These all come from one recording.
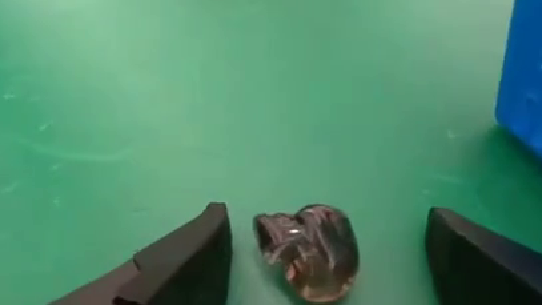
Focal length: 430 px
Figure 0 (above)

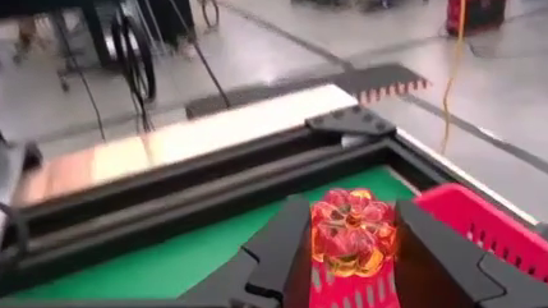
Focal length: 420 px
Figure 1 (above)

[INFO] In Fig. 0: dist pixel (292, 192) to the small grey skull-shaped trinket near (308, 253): 2 cm.
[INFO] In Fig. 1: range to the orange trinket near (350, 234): 10 cm.
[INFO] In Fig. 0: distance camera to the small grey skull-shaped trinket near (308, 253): 10 cm.
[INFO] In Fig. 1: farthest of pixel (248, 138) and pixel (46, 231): Pixel (248, 138).
